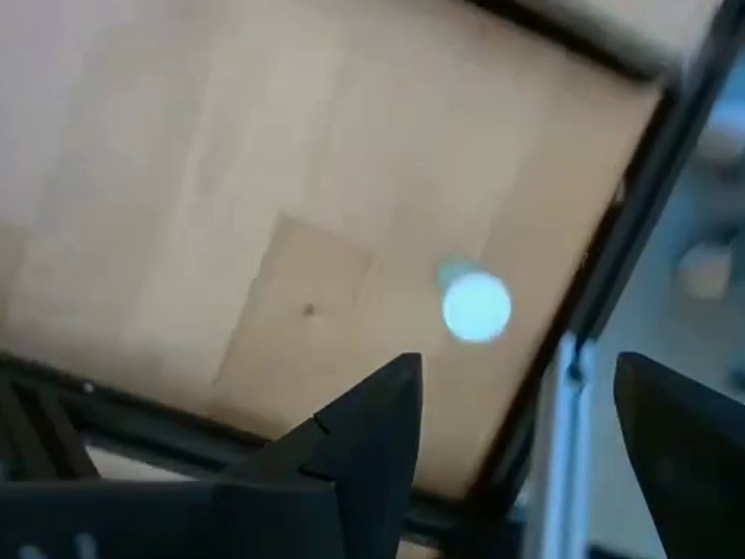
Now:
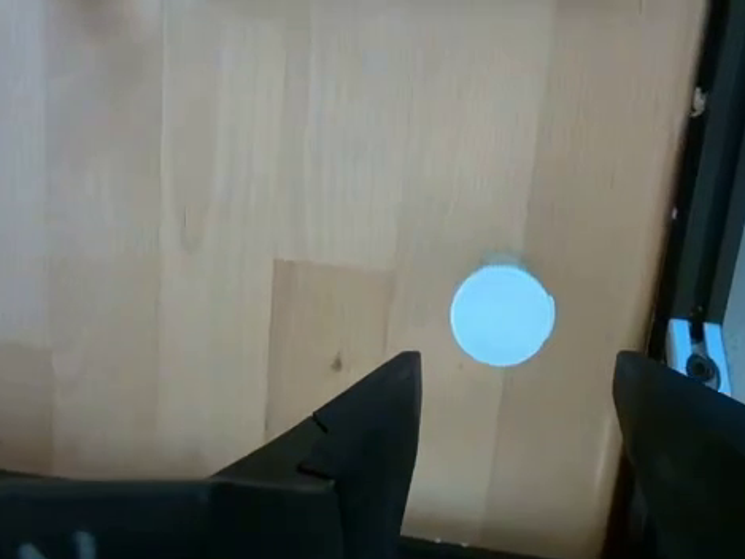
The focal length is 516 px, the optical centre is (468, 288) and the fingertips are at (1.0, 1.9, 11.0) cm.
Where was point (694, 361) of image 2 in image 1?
[573, 367]
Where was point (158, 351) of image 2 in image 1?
[145, 262]
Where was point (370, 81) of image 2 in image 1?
[400, 101]
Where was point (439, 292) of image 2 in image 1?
[406, 274]
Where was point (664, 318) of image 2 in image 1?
[561, 329]
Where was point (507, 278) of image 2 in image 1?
[465, 277]
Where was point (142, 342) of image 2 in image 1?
[132, 250]
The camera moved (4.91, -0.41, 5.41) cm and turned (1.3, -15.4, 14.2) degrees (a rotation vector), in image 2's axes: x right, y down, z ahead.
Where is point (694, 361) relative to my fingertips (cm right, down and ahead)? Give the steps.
In image 1: (573, 367)
Lens distortion: small
Corrected for the turn = (573, 367) rotated by (-1.3, 15.4, -14.2) degrees = (749, 338)
Shift in x = 749 - 694 = 55 px
Pixels from centre = 749 - 468 = 281 px
Depth = (focal length · move right - pixels from centre · move ahead) / shift = (516 · 4.91 - 281 · 5.41) / 55 = (2533.56 - 1520.21) / 55 = 1013.35 / 55 = 18.4 cm
Right of the camera = (x - centre x) · depth / focal length = (694 - 468) · 18.4 / 516 = 8.1 cm
Down from the camera = (y - centre y) · depth / focal length = (361 - 288) · 18.4 / 516 = 2.6 cm
From the fingertips = (right, down, depth) - fingertips = (8.1, 2.6, 18.4) - (1.0, 1.9, 11.0) = (7.1, 0.7, 7.4) cm
Between the fingers? no
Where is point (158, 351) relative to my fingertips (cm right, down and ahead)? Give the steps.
In image 1: (145, 262)
Lens distortion: small
Corrected for the turn = (145, 262) rotated by (-1.3, 15.4, -14.2) degrees = (317, 331)
Shift in x = 317 - 158 = 159 px
Pixels from centre = 317 - 468 = -151 px
Depth = (focal length · move right - pixels from centre · move ahead) / shift = (516 · 4.91 - (-151) · 5.41) / 159 = (2533.56 - (-816.91)) / 159 = 3350.47 / 159 = 21.1 cm
Right of the camera ≈ -12.9 cm
Down from the camera ≈ 2.6 cm
From the fingertips = (right, down, depth) - fingertips = (-12.9, 2.6, 21.1) - (1.0, 1.9, 11.0) = (-13.9, 0.7, 10.1) cm
Between the fingers? no
